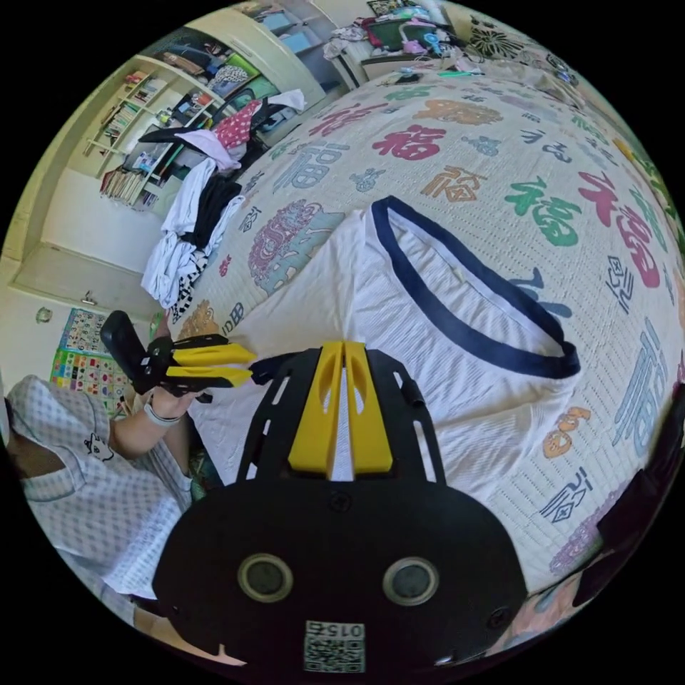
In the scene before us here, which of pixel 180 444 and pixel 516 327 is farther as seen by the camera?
pixel 180 444

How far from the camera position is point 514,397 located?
132mm

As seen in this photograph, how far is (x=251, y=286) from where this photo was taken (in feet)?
1.007

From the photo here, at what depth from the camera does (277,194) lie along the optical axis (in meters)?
0.328

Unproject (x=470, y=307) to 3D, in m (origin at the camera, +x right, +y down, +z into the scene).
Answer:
(0.119, -0.036, 0.159)

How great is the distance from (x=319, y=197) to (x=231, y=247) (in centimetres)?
22.6

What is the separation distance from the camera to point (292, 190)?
30.9cm

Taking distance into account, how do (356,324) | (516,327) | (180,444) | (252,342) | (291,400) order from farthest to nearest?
(180,444)
(252,342)
(356,324)
(516,327)
(291,400)

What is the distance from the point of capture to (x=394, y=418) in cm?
7.3

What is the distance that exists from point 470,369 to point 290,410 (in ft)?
0.505

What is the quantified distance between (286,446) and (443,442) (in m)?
0.153

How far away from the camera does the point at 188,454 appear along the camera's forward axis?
0.414 meters

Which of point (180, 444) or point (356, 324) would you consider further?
point (180, 444)

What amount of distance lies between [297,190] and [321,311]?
0.266 m

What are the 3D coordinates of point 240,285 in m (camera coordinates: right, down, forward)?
(-0.178, -0.112, 0.324)

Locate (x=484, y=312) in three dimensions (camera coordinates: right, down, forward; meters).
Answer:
(0.129, -0.032, 0.151)

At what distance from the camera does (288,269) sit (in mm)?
270

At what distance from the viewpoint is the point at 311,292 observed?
9.59 inches

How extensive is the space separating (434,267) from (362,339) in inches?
4.04

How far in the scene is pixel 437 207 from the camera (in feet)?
0.603

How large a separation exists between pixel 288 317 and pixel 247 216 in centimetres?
30.3

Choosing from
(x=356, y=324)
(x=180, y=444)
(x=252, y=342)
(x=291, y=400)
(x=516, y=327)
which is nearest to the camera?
(x=291, y=400)

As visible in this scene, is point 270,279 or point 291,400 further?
point 270,279
